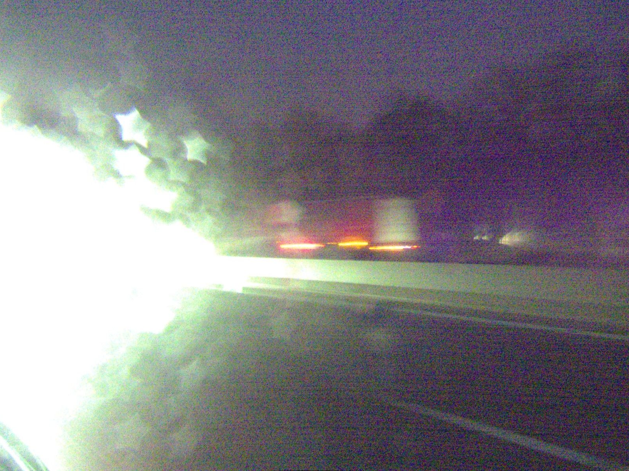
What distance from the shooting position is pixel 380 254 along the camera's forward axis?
35.3 ft

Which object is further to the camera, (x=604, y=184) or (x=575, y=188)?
(x=604, y=184)

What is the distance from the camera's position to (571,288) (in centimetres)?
713

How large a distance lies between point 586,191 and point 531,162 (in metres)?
10.9

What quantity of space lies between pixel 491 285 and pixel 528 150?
145 feet

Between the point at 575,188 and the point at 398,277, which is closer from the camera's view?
the point at 398,277

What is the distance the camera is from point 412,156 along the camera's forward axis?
1811 inches

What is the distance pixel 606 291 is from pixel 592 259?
65cm

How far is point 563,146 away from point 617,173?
1319cm

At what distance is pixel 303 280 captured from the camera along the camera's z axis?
11.6 metres

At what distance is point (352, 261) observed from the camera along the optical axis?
34.7ft

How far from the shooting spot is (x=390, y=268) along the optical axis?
32.1ft

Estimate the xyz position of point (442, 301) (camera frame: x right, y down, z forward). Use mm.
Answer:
(2806, 1410, 8613)

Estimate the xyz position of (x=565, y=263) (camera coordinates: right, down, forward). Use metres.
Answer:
(4.74, 0.50, 7.41)

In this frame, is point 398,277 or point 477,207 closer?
point 398,277

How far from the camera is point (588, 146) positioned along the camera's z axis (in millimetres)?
41315

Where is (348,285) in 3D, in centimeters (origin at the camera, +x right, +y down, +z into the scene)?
(91, 130, 1042)

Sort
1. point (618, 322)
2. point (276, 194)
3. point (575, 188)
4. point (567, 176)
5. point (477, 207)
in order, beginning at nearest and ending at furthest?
1. point (618, 322)
2. point (575, 188)
3. point (567, 176)
4. point (477, 207)
5. point (276, 194)

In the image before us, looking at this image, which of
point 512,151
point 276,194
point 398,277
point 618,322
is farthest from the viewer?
point 276,194

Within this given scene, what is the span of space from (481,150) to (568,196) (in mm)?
18474

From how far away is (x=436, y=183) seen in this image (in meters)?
53.4

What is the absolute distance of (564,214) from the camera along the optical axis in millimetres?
34545

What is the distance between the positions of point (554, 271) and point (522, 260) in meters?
0.78
